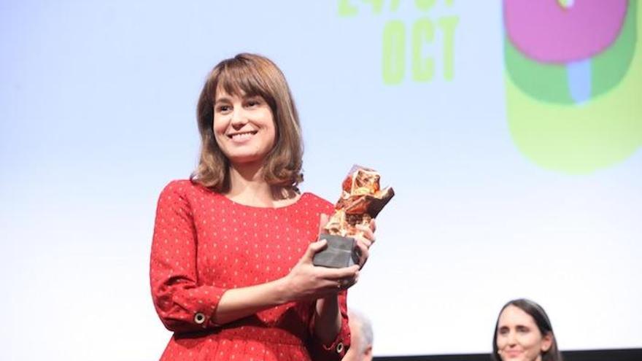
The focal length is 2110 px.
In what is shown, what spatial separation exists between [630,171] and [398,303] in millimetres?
989

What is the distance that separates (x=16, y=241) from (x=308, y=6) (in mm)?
1571

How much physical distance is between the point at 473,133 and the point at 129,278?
151cm

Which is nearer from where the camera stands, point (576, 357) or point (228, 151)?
point (228, 151)

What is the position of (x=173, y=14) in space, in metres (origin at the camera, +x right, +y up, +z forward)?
(-0.61, 0.69, 8.68)

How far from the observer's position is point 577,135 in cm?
779

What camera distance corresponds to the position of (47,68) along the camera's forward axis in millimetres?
8891

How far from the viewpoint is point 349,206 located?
383cm

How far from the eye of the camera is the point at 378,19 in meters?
8.20

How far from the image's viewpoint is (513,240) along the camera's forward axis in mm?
7754

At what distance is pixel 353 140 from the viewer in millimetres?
8031

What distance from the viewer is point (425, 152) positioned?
312 inches

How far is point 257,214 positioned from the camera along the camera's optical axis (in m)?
4.14

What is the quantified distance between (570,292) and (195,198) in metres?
3.74

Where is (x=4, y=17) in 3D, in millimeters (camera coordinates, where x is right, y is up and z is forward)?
(-1373, 708, 9125)

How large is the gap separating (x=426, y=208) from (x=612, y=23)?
97 cm

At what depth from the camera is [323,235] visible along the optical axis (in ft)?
12.0

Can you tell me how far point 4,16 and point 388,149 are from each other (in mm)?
2082

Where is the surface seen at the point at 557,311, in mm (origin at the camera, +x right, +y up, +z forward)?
(864, -476, 7687)

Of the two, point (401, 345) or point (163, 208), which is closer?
point (163, 208)

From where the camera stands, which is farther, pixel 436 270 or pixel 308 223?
pixel 436 270
